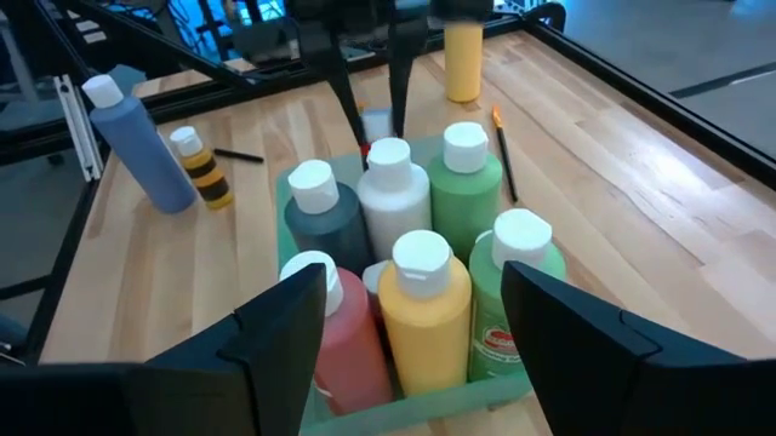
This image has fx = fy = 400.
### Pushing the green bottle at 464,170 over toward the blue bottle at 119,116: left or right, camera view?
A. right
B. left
B.

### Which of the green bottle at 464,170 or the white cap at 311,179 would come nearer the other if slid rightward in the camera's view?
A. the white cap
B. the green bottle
A.

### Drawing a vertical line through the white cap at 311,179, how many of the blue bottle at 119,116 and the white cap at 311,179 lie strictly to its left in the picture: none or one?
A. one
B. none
A.

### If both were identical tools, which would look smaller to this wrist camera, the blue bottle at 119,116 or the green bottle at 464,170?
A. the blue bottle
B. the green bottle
A.

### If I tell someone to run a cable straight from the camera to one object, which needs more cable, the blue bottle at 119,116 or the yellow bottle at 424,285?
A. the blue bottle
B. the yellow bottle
A.

